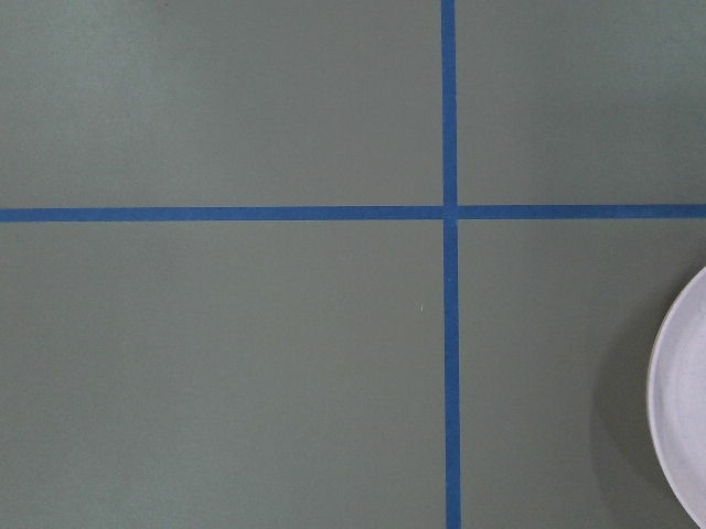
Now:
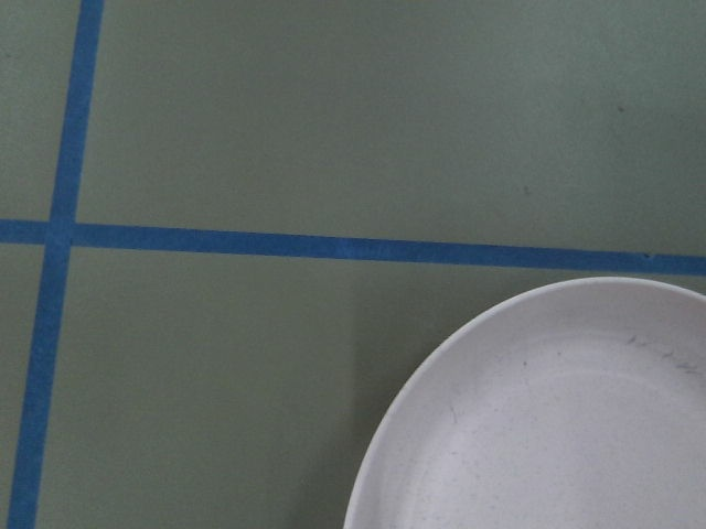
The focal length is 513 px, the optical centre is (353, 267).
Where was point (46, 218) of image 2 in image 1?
[442, 203]
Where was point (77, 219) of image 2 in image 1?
[459, 203]
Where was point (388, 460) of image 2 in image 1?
[666, 337]
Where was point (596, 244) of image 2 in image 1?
out of view
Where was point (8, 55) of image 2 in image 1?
[403, 105]
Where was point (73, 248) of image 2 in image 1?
[456, 221]
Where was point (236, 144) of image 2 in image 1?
[546, 149]
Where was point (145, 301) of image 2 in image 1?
[500, 250]
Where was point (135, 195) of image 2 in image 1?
[488, 187]
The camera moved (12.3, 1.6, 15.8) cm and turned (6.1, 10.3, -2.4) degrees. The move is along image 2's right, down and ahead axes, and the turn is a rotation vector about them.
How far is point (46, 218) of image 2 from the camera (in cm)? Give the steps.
Match in image 1: (442, 203)
Lens distortion: small
Corrected for the turn = (442, 203) rotated by (-6.1, -10.3, 2.4) degrees = (350, 260)
Shift in x = 350 - 46 = 304 px
Pixels from centre = 350 - 353 = -3 px
Depth = (focal length × move right - pixels from centre × move ahead) / shift = (513 × 12.3 - (-3) × 15.8) / 304 = (6309.9 - (-47.4)) / 304 = 6357.3 / 304 = 20.9 cm
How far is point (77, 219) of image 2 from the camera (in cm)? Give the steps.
Match in image 1: (459, 203)
Lens distortion: small
Corrected for the turn = (459, 203) rotated by (-6.1, -10.3, 2.4) degrees = (366, 261)
Shift in x = 366 - 77 = 289 px
Pixels from centre = 366 - 353 = 13 px
Depth = (focal length × move right - pixels from centre × move ahead) / shift = (513 × 12.3 - 13 × 15.8) / 289 = (6309.9 - 205.4) / 289 = 6104.5 / 289 = 21.1 cm
